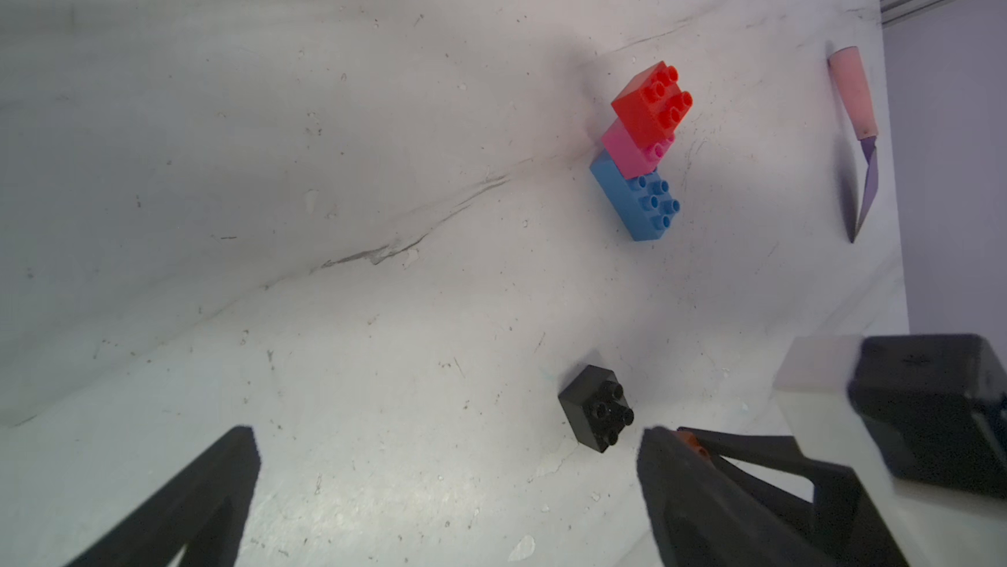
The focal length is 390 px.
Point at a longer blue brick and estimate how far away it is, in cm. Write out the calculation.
Location: (645, 206)
Opposite edges: (613, 205), (659, 176)
Apparent span = √((659 - 613)² + (205 - 176)²) = 54 px
Physical span ≈ 3.6 cm
Distance from the camera = focal length × physical span / apparent span = 390 × 3.6 / 54 = 26.0 cm
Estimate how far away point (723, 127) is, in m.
0.347
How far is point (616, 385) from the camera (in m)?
0.227
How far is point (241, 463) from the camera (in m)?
0.089
